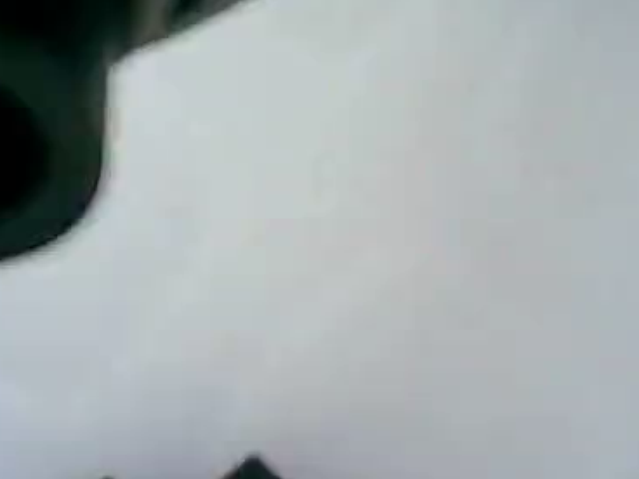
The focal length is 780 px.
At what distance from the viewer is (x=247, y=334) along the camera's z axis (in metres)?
0.270

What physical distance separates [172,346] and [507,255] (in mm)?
121

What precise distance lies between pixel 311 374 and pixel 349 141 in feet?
0.268

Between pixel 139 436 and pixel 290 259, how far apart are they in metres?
0.080

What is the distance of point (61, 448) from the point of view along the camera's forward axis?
0.874 feet

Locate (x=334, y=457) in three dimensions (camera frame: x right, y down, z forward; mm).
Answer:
(5, 77, 272)

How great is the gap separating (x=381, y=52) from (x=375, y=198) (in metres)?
0.050

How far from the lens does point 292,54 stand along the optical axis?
269mm

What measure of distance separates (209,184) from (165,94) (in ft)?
0.109

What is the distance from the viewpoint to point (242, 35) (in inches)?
10.55

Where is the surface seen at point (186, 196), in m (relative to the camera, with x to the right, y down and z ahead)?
(-0.045, -0.014, 0.268)

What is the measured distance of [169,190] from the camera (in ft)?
0.878

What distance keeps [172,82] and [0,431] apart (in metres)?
0.131

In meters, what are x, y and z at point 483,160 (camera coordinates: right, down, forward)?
(0.057, -0.028, 0.273)

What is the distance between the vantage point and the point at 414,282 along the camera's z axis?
273mm

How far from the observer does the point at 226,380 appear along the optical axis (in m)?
0.270

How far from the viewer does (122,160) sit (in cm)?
26.7

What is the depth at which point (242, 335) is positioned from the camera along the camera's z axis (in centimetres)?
27.0
